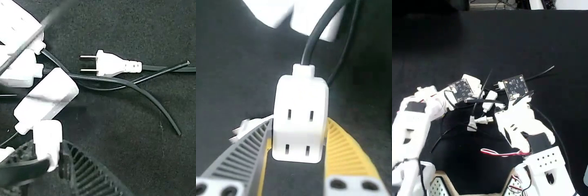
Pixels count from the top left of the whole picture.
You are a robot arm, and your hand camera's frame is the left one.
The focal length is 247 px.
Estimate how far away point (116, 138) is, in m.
0.197
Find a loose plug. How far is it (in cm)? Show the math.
Location: (111, 63)
Opposite edges: (110, 76), (112, 54)
Size in pixels = √((112 - 110)² + (76 - 54)²) = 22 px
Physical size ≈ 1.9 cm
Distance from the camera = focal length × physical size / size in pixels = 247 × 1.9 / 22 = 21.3 cm
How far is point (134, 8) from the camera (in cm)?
22.8
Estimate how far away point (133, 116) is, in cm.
20.1
